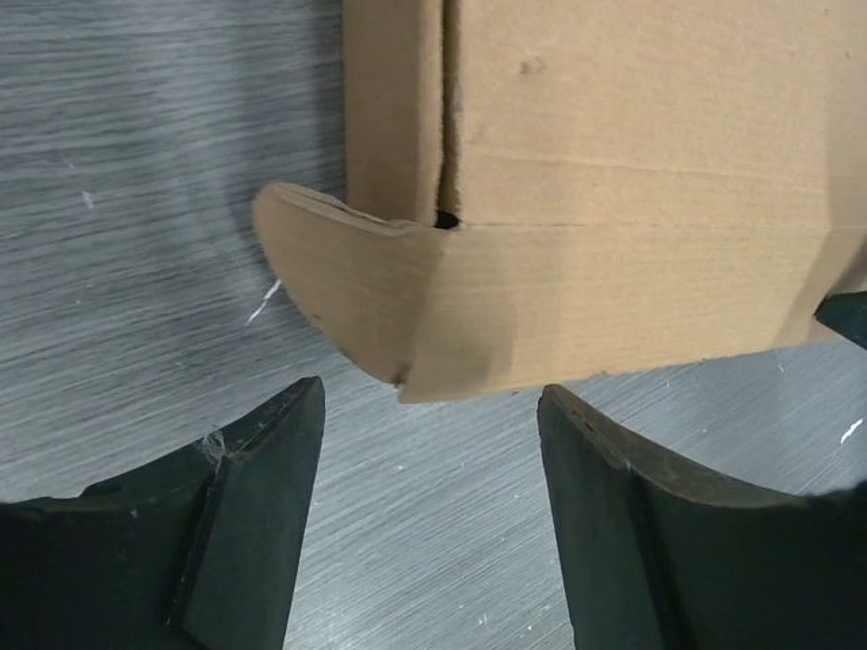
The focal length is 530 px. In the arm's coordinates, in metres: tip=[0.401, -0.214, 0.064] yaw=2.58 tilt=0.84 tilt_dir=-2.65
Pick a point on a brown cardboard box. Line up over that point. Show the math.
Brown cardboard box: at (648, 163)
Spot straight below the gripper: (426, 387)
Gap right in the image ≈ 0.065 m
Gap up in the image ≈ 0.064 m
Image right, in the arm's axes = (cos(yaw), sin(yaw)) = (cos(2.58), sin(2.58)) = (-0.846, 0.533)
Image up, in the arm's axes = (-sin(yaw), cos(yaw)) = (-0.533, -0.846)
Move = gap right × image right + gap up × image up = 0.065 × (-0.846, 0.533) + 0.064 × (-0.533, -0.846) = (-0.089, -0.019) m
Target = tip + move = (0.401, -0.214) + (-0.089, -0.019) = (0.312, -0.233) m
Distance to move = √((-0.089)² + (-0.019)²) = 0.091 m
Lined up to begin with (within 0.02 m)? 0.091 ≥ 0.02, so no
